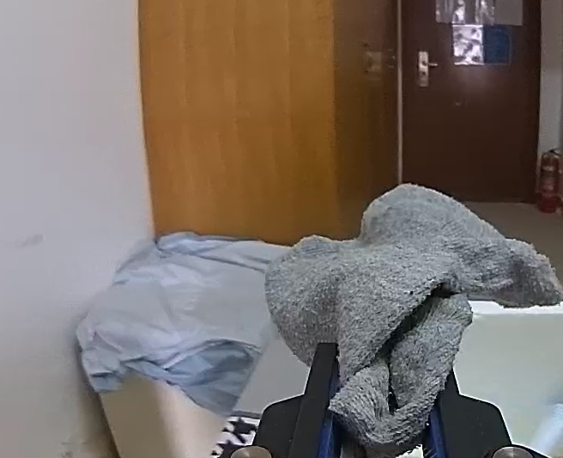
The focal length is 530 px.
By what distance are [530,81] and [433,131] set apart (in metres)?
0.822

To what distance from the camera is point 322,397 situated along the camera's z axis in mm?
99

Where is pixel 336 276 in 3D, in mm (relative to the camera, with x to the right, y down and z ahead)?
(13, 11, 121)

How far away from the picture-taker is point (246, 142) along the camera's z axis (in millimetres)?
1490

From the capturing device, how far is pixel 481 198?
378.0 centimetres

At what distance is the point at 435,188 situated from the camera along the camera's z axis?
3859 mm

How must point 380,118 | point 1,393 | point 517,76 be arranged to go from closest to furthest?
1. point 1,393
2. point 380,118
3. point 517,76

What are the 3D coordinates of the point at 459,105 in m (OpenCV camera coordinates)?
(1.283, -0.910, 3.630)

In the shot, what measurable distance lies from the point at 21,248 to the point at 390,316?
1.141 m

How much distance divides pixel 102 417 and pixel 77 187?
61.4 cm

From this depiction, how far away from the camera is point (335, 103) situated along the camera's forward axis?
4.644 ft

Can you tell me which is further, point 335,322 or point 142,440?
point 142,440

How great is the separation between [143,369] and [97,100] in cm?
68.8

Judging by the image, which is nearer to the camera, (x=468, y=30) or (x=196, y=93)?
(x=196, y=93)

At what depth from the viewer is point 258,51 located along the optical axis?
4.587 feet

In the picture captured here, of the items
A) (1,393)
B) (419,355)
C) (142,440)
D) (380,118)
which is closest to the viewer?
(419,355)

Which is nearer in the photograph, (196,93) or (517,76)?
(196,93)

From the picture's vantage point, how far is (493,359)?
321mm

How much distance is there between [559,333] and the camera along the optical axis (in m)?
0.302

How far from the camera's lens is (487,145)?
3657 millimetres

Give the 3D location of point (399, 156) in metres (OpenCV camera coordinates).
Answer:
(0.874, -0.539, 3.848)

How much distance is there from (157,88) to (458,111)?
2.739 meters

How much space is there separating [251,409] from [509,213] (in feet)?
11.170
